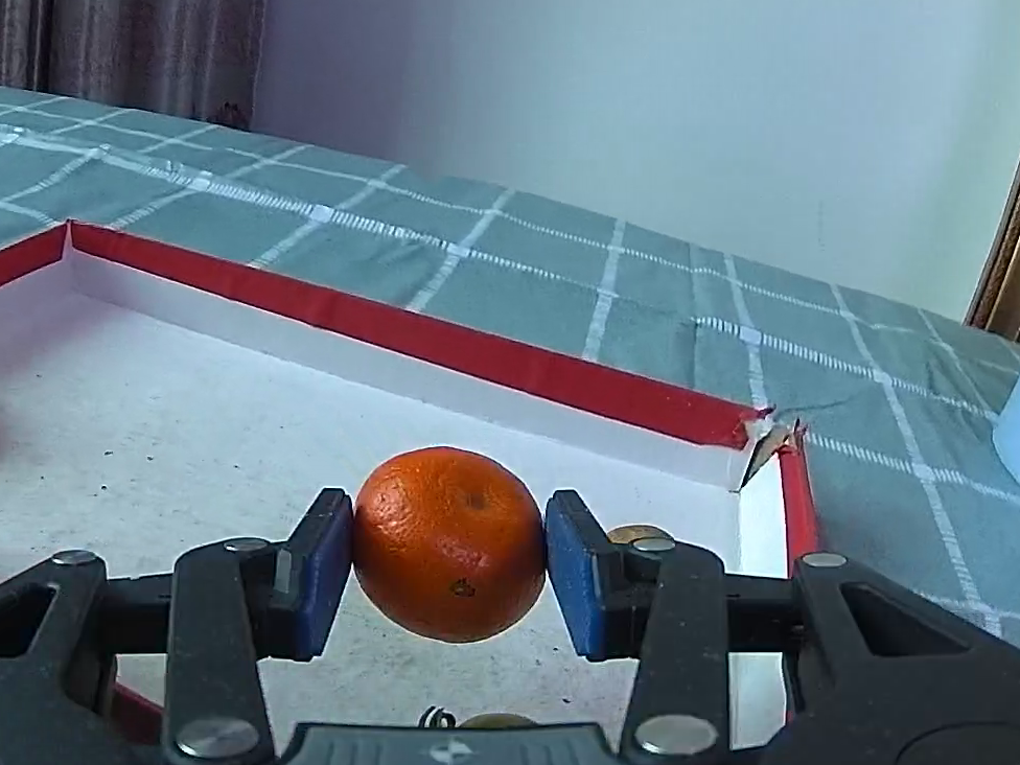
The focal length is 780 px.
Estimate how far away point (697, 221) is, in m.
1.067
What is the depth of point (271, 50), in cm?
134.1
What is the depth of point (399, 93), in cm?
124.4
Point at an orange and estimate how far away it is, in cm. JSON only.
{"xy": [447, 531], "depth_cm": 12.8}
